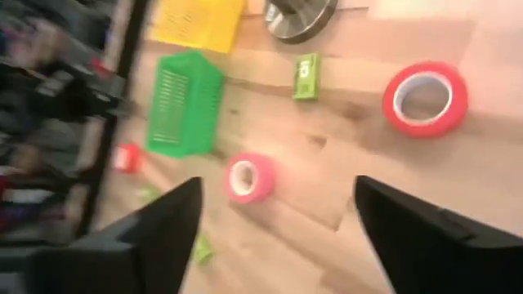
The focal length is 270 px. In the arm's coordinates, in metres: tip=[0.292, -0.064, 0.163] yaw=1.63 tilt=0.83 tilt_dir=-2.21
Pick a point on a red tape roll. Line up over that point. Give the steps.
Red tape roll: at (429, 72)
Where the gripper would land: (395, 187)
Error right in the picture ≈ 0.038 m
Error up in the picture ≈ 0.095 m
Picture right, in the arm's axes = (cos(yaw), sin(yaw)) = (cos(1.63), sin(1.63)) = (-0.059, 0.998)
Picture up, in the arm's axes = (-sin(yaw), cos(yaw)) = (-0.998, -0.059)
Move = error right × picture right + error up × picture up = 0.038 × (-0.059, 0.998) + 0.095 × (-0.998, -0.059) = (-0.097, 0.032) m
Target = tip + move = (0.292, -0.064) + (-0.097, 0.032) = (0.195, -0.032) m
Distance to move = √((-0.097)² + 0.032²) = 0.102 m
Already lined up (within 0.02 m)? 0.102 ≥ 0.02, so no
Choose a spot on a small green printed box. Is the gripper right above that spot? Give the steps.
Small green printed box: at (307, 62)
Where the gripper would land: (395, 187)
Error right in the picture ≈ -0.078 m
Error up in the picture ≈ 0.139 m
Picture right, in the arm's axes = (cos(yaw), sin(yaw)) = (cos(1.63), sin(1.63)) = (-0.059, 0.998)
Picture up, in the arm's axes = (-sin(yaw), cos(yaw)) = (-0.998, -0.059)
Move = error right × picture right + error up × picture up = -0.078 × (-0.059, 0.998) + 0.139 × (-0.998, -0.059) = (-0.134, -0.086) m
Target = tip + move = (0.292, -0.064) + (-0.134, -0.086) = (0.158, -0.150) m
Distance to move = √((-0.134)² + (-0.086)²) = 0.159 m
Lined up (within 0.02 m)? 0.159 ≥ 0.02, so no
